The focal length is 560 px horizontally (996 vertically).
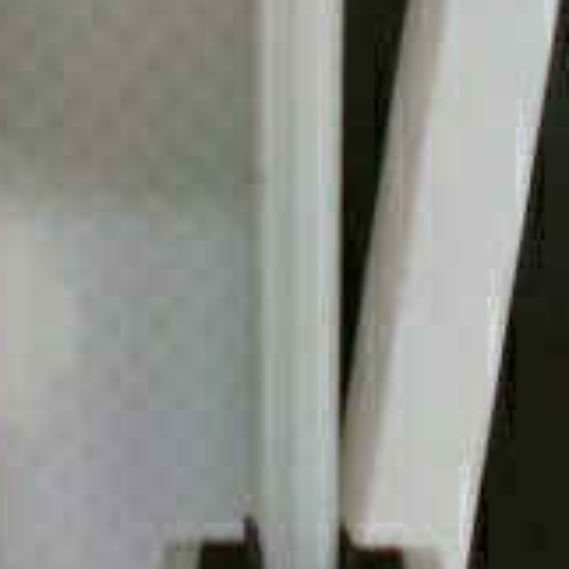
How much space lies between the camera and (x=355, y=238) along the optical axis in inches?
5.30

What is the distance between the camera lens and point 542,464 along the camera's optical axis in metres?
0.141

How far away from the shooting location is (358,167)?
0.134 meters

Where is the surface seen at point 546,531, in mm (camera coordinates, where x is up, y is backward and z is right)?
(-35, -142, 65)

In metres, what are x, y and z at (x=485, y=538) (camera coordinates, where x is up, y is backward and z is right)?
(-0.036, -0.141, 0.050)

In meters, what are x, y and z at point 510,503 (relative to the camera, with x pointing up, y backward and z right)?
(-0.031, -0.141, 0.056)

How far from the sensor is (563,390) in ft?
0.460

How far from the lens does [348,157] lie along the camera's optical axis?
0.438ft

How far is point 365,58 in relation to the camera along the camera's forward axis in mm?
132

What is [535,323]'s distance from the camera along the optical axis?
0.455ft

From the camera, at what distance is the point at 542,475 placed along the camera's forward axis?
141 mm

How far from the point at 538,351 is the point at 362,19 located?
63 millimetres

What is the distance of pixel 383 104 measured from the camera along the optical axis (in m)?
0.133
